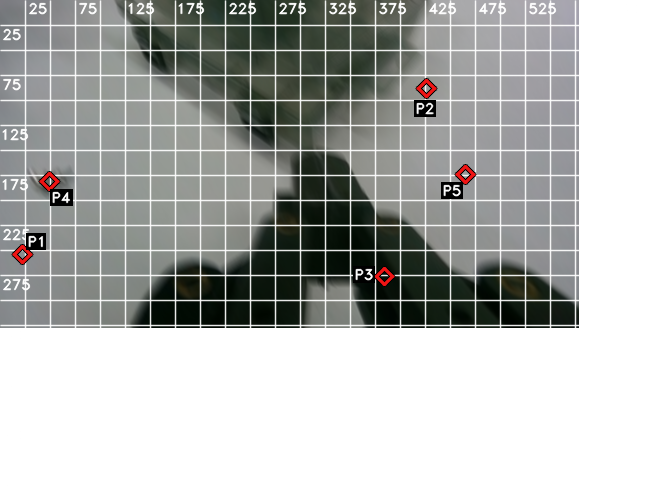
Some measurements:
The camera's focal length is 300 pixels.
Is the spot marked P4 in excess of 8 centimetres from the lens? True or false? True
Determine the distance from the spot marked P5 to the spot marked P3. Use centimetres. Approximately 14.8 centimetres
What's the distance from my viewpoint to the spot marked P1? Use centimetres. Approximately 18.9 centimetres
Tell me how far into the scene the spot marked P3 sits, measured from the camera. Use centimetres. Approximately 6.0 centimetres
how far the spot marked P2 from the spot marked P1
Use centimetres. Approximately 29.1 centimetres
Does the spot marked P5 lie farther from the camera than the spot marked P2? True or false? False
